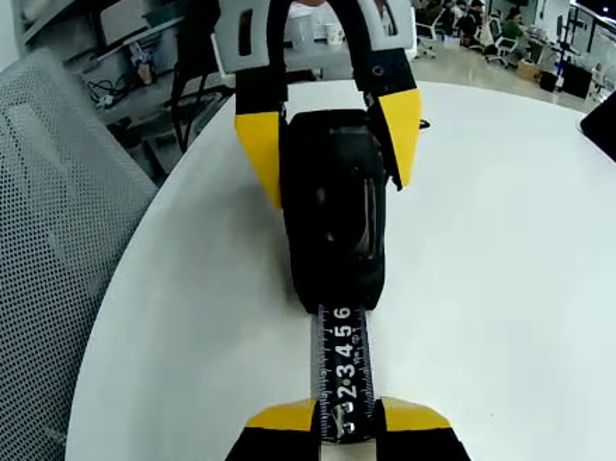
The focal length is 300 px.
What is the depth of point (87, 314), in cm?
16.3
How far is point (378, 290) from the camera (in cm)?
14.0
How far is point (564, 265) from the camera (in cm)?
17.1
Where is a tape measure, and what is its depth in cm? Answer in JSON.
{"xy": [343, 365], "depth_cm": 12.0}
